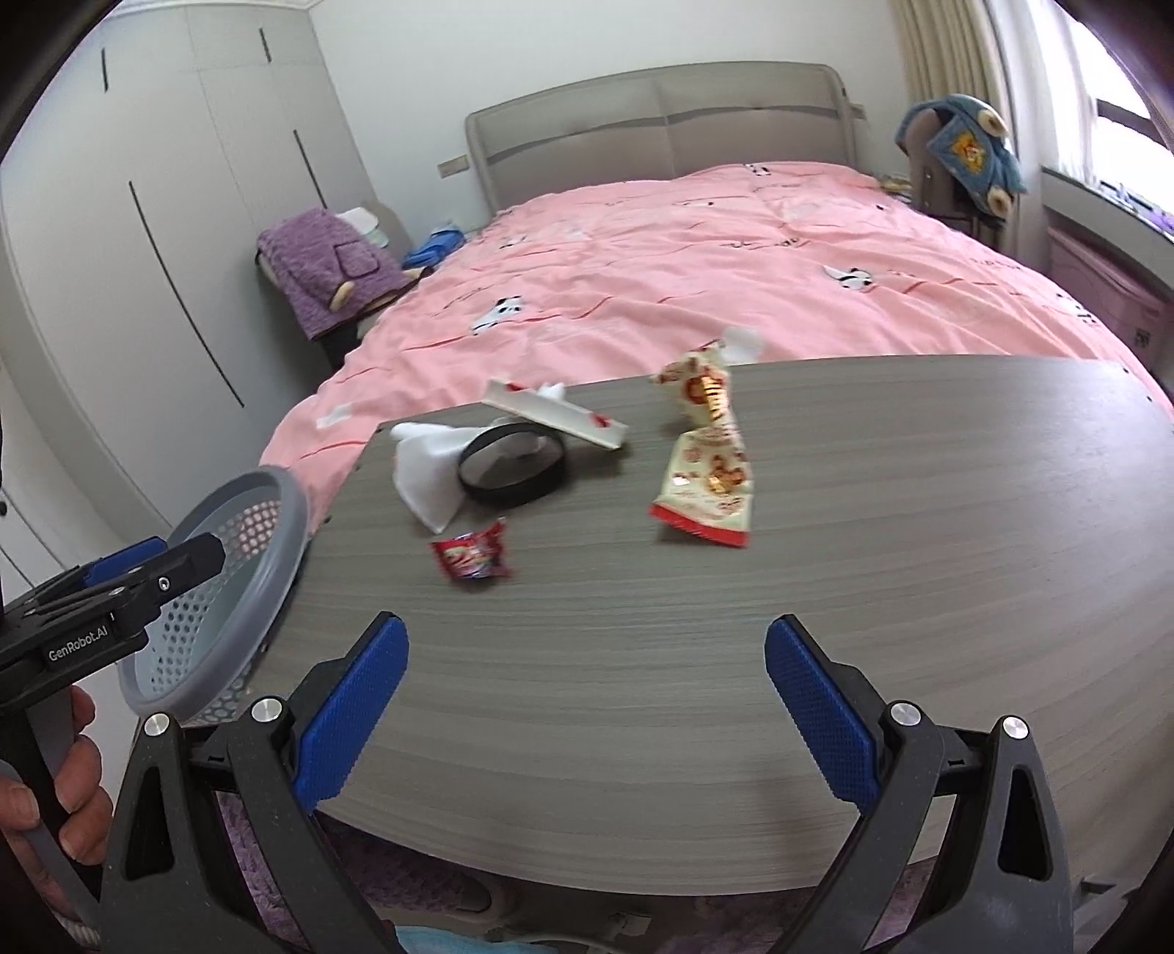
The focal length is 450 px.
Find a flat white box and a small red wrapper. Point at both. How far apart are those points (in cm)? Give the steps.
Flat white box: pixel (558, 415), depth ≈ 25.5 cm
Small red wrapper: pixel (474, 560), depth ≈ 22.1 cm
Gap across the image ≈ 8.8 cm
Depth gap = 25.5 - 22.1 = 3.4 cm
Distance = √(gap across the image² + depth gap²) = √(8.8² + 3.4²) = 9.4 cm
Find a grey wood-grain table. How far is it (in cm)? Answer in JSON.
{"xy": [844, 551], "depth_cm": 18.5}
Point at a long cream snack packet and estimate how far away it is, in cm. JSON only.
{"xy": [709, 459], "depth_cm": 23.1}
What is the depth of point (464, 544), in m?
0.223
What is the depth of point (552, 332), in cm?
59.0
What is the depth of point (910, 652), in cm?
14.2
